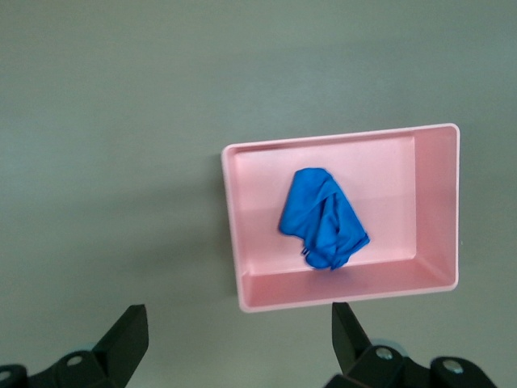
Query: Give the distance from the end effector fingertips to the pink bin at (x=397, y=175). Give it in cm.
Result: 44.3 centimeters
Query: Is the blue rag inside 51 centimeters of the manipulator's finger tips? Yes or no?
Result: yes
